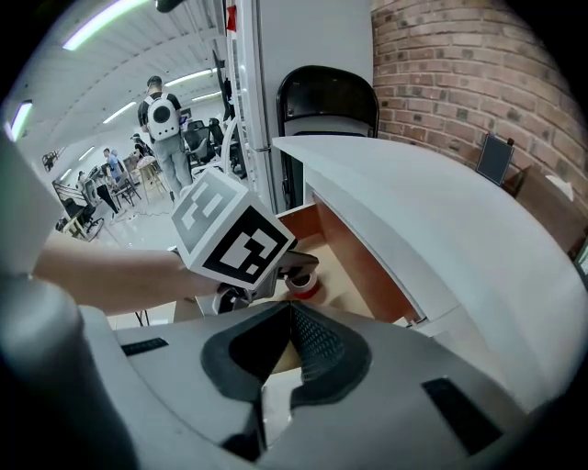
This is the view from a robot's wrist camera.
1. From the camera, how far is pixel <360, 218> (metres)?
Roughly 0.153 metres.
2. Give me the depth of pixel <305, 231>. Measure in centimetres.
Roughly 37.5 centimetres.
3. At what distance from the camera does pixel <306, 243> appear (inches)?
Roughly 14.9 inches.
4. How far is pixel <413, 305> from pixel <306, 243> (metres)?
Roughly 0.288 metres.
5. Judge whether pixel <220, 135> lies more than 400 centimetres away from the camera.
No.
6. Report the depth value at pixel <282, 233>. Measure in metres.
Roughly 0.113 metres.
